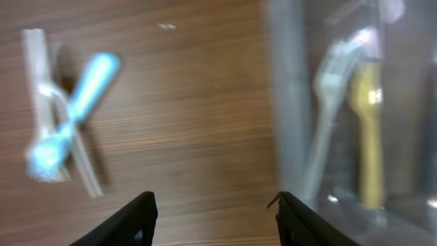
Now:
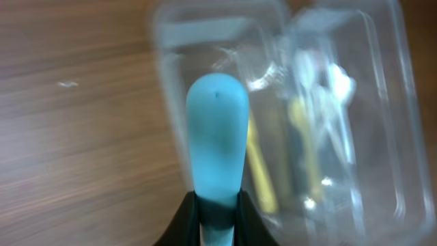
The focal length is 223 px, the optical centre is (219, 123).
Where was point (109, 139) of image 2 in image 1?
[202, 89]
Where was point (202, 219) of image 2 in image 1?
on the gripper
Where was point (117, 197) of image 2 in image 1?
[204, 150]
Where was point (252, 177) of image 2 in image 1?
[360, 161]
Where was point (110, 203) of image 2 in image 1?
[196, 155]
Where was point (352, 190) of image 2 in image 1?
out of view
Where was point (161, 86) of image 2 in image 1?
[264, 34]
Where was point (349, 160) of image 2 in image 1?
out of view
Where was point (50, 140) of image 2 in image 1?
[150, 83]
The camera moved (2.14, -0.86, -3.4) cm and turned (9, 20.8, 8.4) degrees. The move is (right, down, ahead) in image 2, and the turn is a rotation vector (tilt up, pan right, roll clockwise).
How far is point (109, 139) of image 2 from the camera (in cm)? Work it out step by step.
Same point in image 1: (202, 89)
Lens distortion: small
Corrected for the turn = (202, 89) rotated by (-9, -20.8, -8.4) degrees = (112, 132)
Disparity in y = 132 − 139 = -7 px, too small to triangulate
Estimated depth ≈ 25.1 cm
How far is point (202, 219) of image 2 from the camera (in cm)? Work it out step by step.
Same point in image 1: it moves with the camera, so can't triangulate
Estimated depth ≈ 8.8 cm
